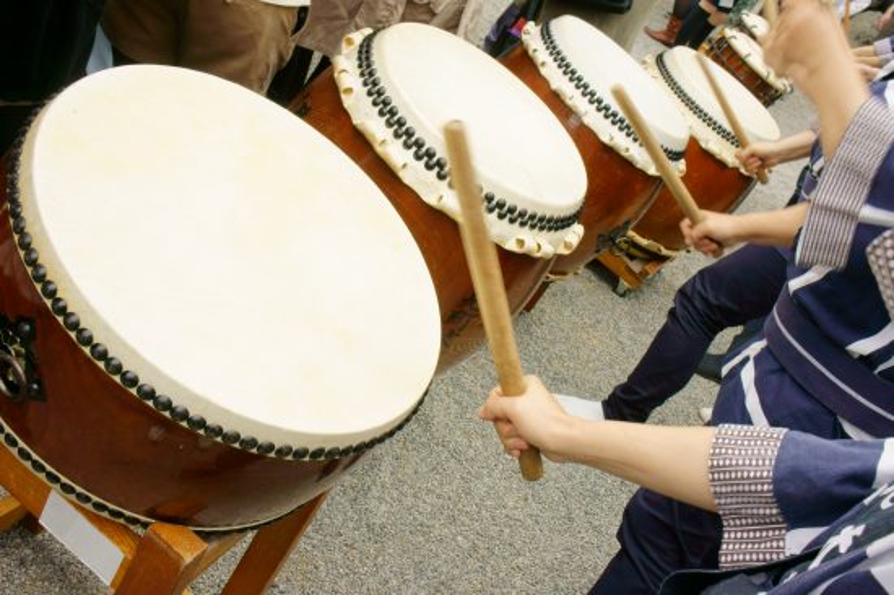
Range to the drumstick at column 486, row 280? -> 1.41 metres
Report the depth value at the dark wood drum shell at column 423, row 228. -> 1.78 metres
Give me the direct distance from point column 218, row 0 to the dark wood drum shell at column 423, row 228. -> 0.59 metres
